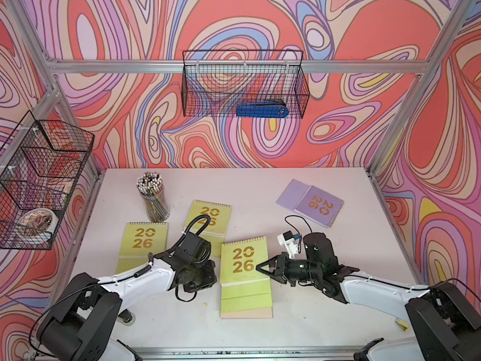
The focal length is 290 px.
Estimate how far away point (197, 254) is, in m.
0.735
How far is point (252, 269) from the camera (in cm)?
84.8
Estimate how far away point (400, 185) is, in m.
1.087
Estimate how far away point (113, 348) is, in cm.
55.0
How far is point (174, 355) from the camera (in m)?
0.813
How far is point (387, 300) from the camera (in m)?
0.532
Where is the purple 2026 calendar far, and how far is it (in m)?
(311, 201), 1.102 m
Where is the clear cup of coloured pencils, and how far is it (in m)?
(150, 185), 0.927 m
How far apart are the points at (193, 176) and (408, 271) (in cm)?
85.7
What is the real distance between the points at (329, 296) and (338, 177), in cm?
68.9
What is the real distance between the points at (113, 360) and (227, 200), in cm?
66.8
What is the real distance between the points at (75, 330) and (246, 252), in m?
0.532
